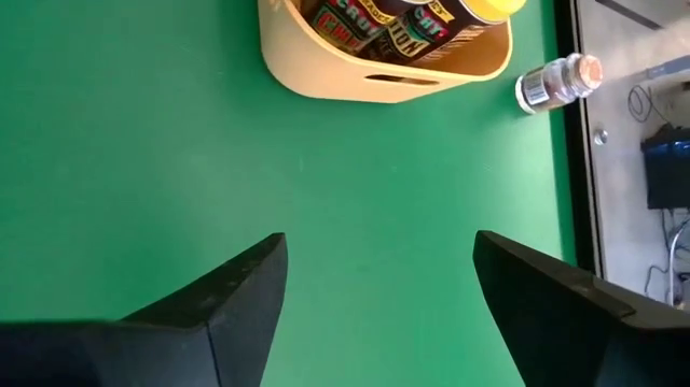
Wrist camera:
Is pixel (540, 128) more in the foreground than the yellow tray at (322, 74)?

No.

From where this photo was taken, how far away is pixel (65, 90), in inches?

Roughly 6.8 in.

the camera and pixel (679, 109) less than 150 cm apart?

No.

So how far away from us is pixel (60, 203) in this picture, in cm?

Estimated at 16.6 cm.

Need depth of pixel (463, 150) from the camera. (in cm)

Estimated at 29.8 cm.

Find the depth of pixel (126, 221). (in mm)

Looks like 179 mm.

